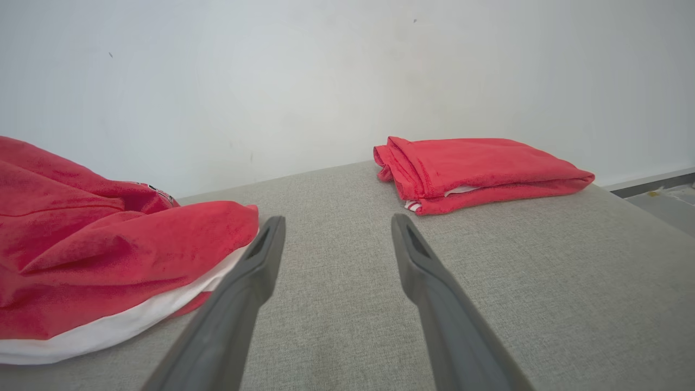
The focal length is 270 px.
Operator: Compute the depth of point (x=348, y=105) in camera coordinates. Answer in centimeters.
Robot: 56.1 cm
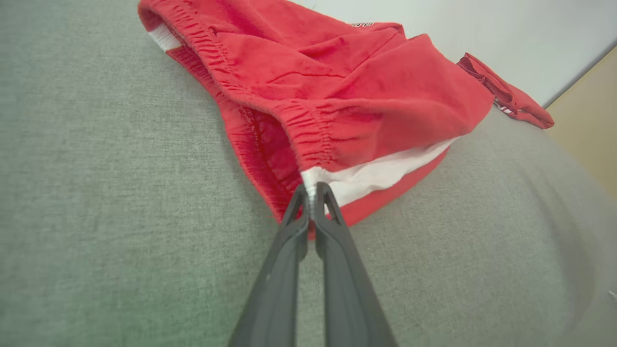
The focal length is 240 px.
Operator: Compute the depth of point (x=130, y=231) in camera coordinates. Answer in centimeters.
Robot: 11.5 cm
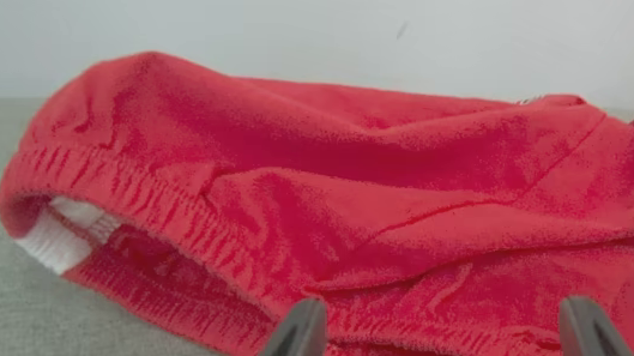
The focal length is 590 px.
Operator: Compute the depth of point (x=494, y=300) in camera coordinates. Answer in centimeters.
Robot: 17.6 cm
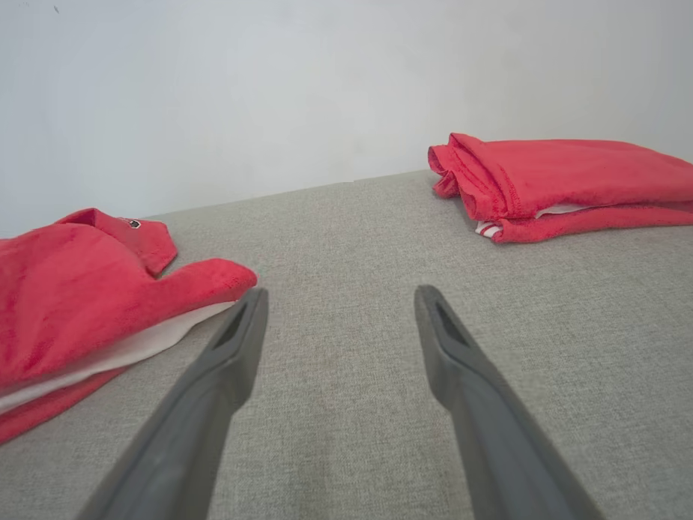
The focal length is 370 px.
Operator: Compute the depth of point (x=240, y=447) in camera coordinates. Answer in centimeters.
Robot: 16.4 cm
